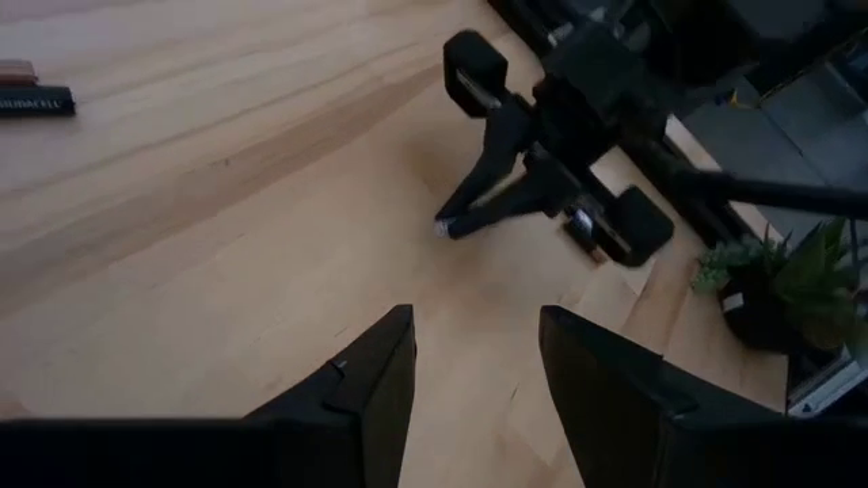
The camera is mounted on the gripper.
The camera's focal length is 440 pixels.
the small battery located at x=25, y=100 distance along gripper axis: 4.7 in.
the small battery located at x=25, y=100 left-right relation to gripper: Left.
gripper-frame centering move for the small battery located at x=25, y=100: Left: 8.1 in, up: 2.0 in.
